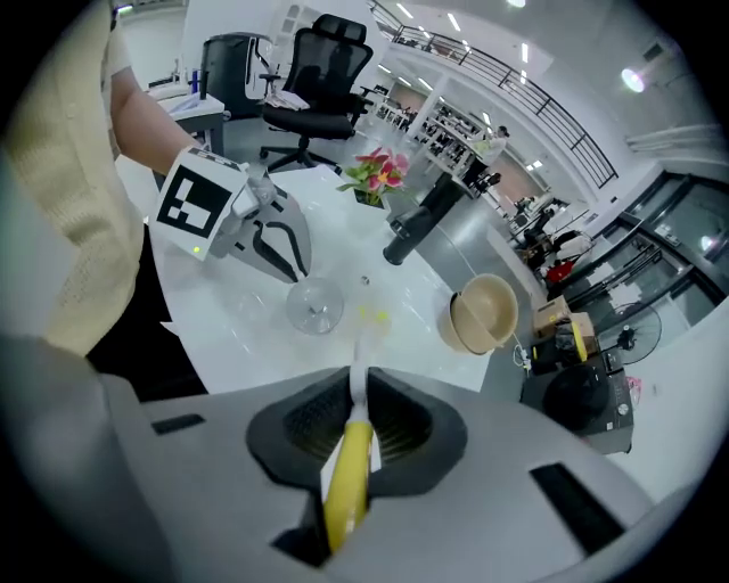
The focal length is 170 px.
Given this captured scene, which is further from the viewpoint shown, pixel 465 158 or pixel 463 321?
pixel 465 158

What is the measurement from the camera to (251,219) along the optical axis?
0.158 m

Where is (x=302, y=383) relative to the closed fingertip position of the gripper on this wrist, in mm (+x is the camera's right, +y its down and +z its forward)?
(-25, -3, -29)

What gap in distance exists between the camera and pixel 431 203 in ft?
0.722

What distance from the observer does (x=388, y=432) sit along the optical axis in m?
0.080

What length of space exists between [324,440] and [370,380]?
0.042 metres

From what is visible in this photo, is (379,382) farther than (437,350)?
No

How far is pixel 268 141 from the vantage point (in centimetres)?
120.8

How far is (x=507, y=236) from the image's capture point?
2808mm

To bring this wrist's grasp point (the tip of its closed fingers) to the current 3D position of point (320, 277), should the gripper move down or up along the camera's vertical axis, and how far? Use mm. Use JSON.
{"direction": "up", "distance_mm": 64}

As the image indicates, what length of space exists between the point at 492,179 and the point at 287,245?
16.175 ft

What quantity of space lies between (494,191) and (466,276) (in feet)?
12.304

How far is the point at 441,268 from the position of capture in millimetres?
1381

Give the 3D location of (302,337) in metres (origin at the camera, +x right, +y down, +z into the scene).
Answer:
(-0.077, 0.066, 0.201)

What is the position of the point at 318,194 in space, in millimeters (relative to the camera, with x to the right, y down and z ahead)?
(-99, -193, 335)

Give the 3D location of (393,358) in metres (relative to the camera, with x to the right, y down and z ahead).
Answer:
(0.042, 0.107, 0.236)

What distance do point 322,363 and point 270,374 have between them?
0.062m

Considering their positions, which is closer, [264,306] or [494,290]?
[264,306]

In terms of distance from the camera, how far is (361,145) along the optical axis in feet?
6.687

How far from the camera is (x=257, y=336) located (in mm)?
180

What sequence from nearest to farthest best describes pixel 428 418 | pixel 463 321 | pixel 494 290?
1. pixel 428 418
2. pixel 463 321
3. pixel 494 290

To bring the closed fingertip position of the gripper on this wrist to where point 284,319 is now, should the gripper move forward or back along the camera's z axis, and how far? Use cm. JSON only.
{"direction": "forward", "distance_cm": 9.7}

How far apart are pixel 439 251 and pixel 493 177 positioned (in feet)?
12.006

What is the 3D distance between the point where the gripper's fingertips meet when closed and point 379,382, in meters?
0.025

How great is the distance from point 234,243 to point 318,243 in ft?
0.452

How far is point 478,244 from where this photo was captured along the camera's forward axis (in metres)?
1.943

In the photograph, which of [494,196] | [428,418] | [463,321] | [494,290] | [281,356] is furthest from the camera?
[494,196]
